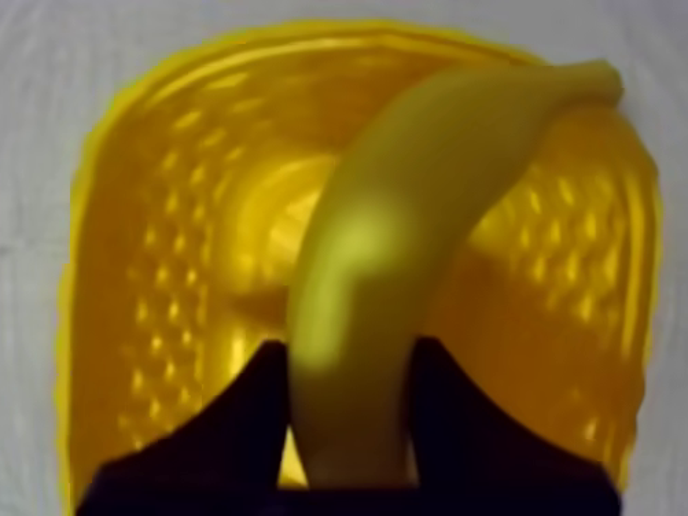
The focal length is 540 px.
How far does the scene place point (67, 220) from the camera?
0.259 m

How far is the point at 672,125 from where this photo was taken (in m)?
0.232

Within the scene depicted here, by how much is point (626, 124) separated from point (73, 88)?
11.57 inches

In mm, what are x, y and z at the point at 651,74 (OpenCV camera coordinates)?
(160, -97, 234)

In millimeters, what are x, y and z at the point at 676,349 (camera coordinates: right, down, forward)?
(169, 47, 231)

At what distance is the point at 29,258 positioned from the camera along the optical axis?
26.0 centimetres

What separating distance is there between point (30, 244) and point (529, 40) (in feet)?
0.935

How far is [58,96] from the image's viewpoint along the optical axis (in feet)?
0.851

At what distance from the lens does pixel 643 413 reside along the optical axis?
0.232m

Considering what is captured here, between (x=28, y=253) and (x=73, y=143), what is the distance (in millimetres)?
66

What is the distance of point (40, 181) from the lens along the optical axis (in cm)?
26.0

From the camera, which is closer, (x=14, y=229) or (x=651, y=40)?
(x=651, y=40)

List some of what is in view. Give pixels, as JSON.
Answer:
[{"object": "banana", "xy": [416, 206]}, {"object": "yellow basket", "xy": [135, 288]}]

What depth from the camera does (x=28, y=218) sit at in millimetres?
260

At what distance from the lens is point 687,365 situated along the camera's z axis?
230 millimetres

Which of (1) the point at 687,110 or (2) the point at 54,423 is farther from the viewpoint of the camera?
(2) the point at 54,423

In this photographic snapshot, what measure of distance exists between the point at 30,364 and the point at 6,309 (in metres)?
0.035

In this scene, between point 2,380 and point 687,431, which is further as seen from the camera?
point 2,380
